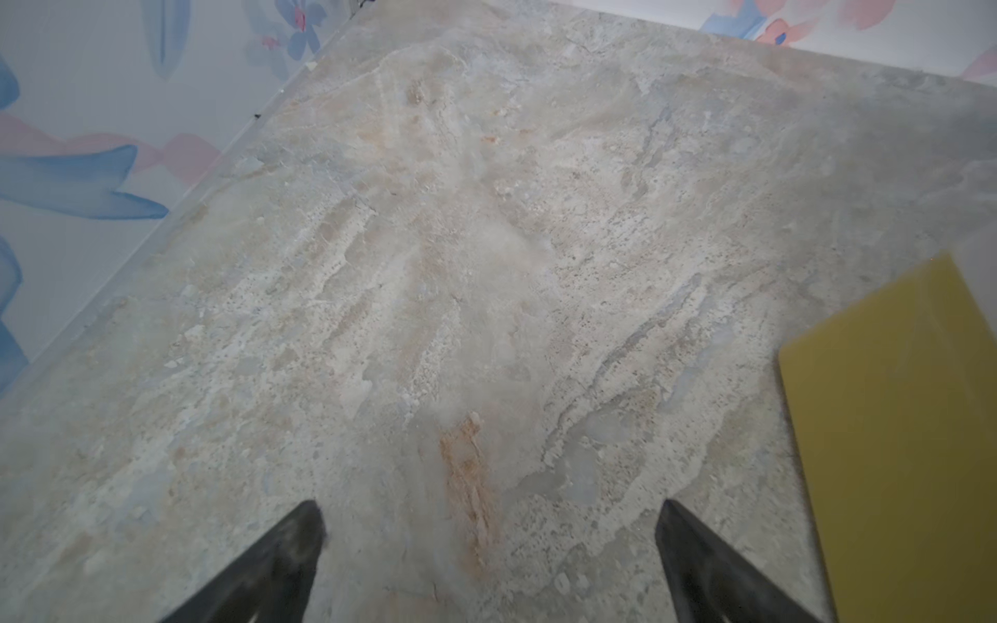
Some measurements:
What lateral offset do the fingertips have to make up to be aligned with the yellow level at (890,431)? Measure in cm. 13.8 cm to the right
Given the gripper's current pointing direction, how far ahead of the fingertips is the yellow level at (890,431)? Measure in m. approximately 0.028 m
